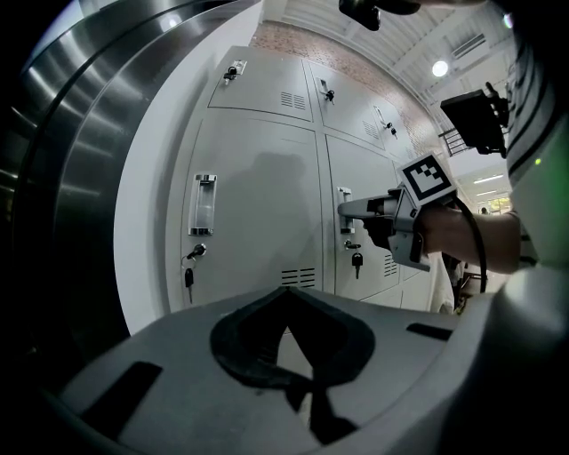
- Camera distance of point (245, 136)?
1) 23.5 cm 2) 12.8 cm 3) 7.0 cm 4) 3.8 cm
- 1)
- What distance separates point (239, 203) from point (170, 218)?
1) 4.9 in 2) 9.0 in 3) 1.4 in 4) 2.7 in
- 1)
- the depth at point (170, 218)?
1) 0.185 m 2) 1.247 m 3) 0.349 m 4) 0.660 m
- 1)
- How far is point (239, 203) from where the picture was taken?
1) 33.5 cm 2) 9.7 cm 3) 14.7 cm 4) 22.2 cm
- 4)
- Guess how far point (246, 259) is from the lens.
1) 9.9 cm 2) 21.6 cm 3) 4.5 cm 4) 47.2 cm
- 2)
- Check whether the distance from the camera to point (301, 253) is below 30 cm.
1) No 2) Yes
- 2)
